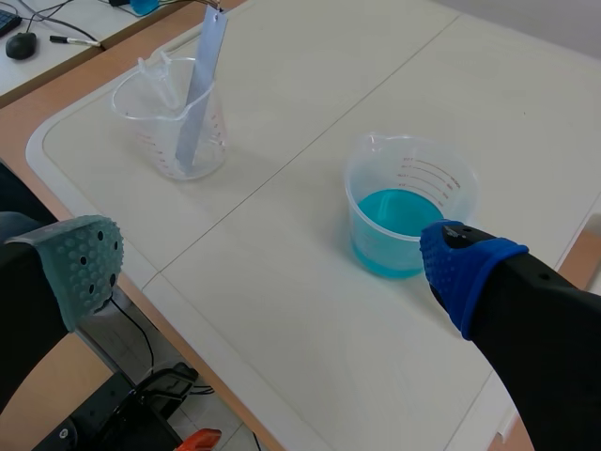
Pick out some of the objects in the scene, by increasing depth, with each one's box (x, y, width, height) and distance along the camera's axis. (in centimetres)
clear plastic measuring cup: [112, 54, 114, 125], 31.2 cm
clear plastic measuring cup: [345, 135, 133, 143], 31.4 cm
black computer mouse: [6, 32, 31, 28], 85.9 cm

